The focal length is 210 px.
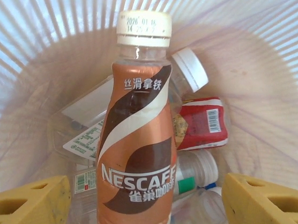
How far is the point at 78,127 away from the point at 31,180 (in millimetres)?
62

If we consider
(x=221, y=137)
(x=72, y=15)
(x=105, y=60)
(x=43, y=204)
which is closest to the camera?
(x=43, y=204)

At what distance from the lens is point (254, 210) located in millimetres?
70

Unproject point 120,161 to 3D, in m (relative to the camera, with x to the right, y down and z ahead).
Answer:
(-0.017, 0.030, 0.126)

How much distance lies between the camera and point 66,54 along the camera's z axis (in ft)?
0.47

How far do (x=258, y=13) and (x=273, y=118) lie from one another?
103 mm

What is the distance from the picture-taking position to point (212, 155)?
26.9 cm

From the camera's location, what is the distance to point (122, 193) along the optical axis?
5.13 inches

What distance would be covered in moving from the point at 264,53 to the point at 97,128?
156 millimetres

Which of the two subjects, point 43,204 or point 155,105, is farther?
point 155,105

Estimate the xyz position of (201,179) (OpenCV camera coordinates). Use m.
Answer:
(0.057, 0.073, 0.234)

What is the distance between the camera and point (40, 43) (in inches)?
4.60

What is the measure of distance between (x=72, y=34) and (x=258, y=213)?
0.418ft

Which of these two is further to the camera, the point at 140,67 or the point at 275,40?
the point at 275,40

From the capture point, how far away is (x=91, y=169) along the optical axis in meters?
0.22

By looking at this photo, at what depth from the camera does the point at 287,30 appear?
0.15 m

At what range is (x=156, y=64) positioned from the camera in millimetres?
118
